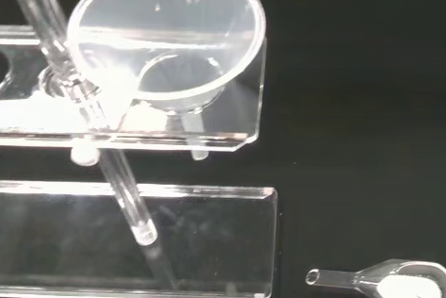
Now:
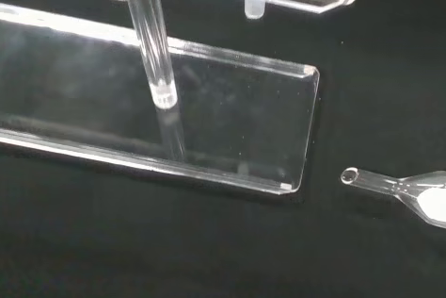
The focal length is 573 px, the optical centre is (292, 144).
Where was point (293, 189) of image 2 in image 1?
[265, 297]
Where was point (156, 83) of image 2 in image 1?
[136, 224]
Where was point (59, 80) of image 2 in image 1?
[57, 236]
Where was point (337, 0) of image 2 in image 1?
[243, 141]
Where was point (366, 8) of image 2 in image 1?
[311, 132]
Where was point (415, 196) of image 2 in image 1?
[374, 286]
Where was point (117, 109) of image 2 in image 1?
[107, 253]
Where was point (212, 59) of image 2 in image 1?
[183, 196]
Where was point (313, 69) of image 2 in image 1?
[272, 189]
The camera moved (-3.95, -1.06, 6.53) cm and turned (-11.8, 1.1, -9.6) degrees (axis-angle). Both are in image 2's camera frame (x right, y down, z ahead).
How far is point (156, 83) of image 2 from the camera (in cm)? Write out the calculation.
Same point in image 1: (136, 224)
Lens distortion: small
Without the rotation = (136, 224) rotated by (11.8, -1.1, 9.6) degrees = (123, 78)
Parallax in x = 123 - 156 = -33 px
Pixels from centre = 123 - 292 = -169 px
Depth = (focal length * move right - pixels from centre * move ahead) / parallax = (573 * (-3.95) - (-169) * 6.53) / (-33) = (-2263.35 - (-1103.57)) / (-33) = -1159.78 / (-33) = 35.1 cm
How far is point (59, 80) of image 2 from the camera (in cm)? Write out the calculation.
Same point in image 1: (57, 236)
Lens distortion: small
Without the rotation = (57, 236) rotated by (11.8, -1.1, 9.6) degrees = (43, 77)
Parallax in x = 43 - 59 = -16 px
Pixels from centre = 43 - 292 = -249 px
Depth = (focal length * move right - pixels from centre * move ahead) / parallax = (573 * (-3.95) - (-249) * 6.53) / (-16) = (-2263.35 - (-1625.97)) / (-16) = -637.38 / (-16) = 39.8 cm
